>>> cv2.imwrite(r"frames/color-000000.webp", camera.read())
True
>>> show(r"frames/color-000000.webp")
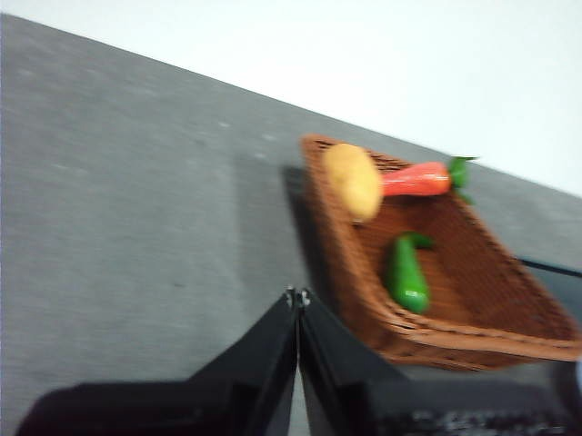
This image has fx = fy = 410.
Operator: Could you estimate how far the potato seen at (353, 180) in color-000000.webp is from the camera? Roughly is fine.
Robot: 40 cm
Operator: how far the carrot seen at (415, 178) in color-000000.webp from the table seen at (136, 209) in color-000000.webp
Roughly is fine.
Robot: 30 cm
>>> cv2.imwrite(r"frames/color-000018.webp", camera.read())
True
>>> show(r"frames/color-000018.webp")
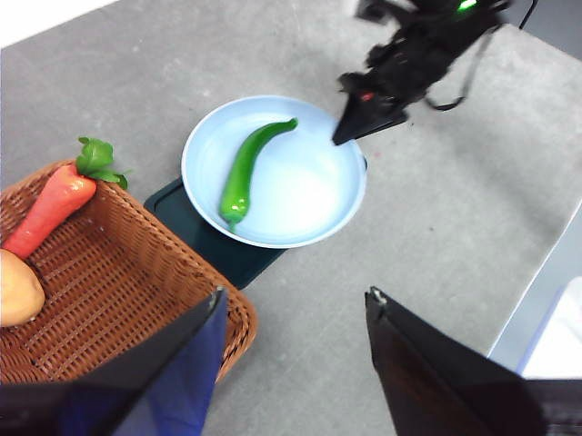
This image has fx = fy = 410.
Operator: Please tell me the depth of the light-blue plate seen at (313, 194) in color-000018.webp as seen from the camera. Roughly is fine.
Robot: 52 cm
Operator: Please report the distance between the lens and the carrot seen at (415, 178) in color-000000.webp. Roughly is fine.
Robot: 47 cm
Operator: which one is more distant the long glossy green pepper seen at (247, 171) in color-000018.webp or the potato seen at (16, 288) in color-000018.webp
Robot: The long glossy green pepper
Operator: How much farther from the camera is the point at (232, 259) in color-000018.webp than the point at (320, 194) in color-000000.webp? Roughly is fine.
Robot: 11 cm
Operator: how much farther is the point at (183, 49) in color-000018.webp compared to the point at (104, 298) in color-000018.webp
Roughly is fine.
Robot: 25 cm
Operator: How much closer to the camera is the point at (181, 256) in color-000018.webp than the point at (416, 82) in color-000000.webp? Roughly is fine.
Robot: 37 cm
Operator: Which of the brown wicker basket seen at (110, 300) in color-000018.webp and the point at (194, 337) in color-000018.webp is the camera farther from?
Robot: The brown wicker basket seen at (110, 300) in color-000018.webp
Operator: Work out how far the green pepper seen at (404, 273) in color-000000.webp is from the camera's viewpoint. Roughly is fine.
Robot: 34 cm
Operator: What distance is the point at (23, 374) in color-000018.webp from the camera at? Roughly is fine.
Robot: 37 cm
